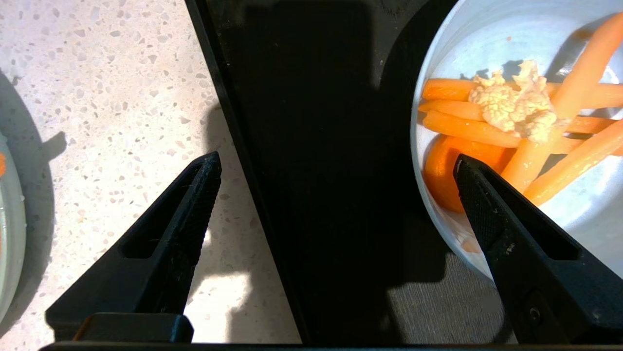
Estimate how far the spot at column 527, row 131 lies from the spot at column 339, row 37 in the physical scene.
Answer:
around 8.8 centimeters
what is distance of the spot at column 148, row 58 to the camera
Answer:
around 15.6 centimeters
Give the depth of the spot at column 277, row 81 relative to the camera.
Answer:
around 14.9 centimeters
Say the depth of the spot at column 339, row 37.
Answer:
around 14.6 centimeters
The spot at column 43, row 213 is less than 30 centimeters from camera, true? Write 1 for yes and 0 for no.
Answer:
1
Determine whether the spot at column 527, row 131 is positioned at a distance of less than 20 centimeters from the camera. Write 1 for yes and 0 for no.
Answer:
1
the camera and the spot at column 50, row 39 more than 9 centimeters apart? Write 1 for yes and 0 for no.
Answer:
1
distance from camera to the spot at column 24, row 96?
Answer:
around 16.0 centimeters
